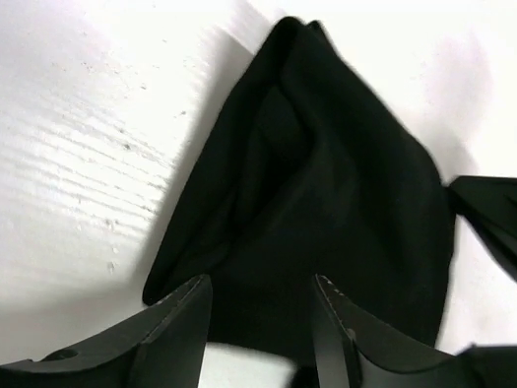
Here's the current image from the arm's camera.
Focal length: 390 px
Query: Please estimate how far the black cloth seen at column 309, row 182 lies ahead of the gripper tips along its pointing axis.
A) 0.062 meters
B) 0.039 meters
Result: A
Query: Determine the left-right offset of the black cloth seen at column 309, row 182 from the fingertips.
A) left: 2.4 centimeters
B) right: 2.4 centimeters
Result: B
